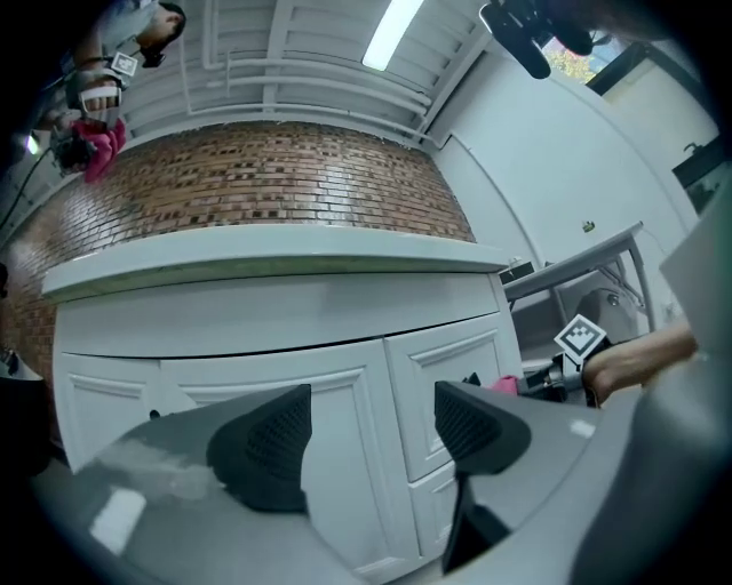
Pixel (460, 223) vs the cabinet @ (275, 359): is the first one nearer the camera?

no

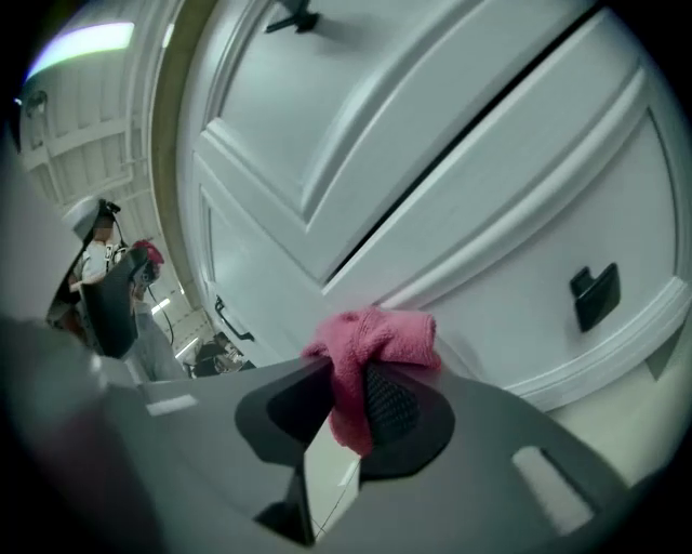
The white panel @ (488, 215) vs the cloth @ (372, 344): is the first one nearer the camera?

yes

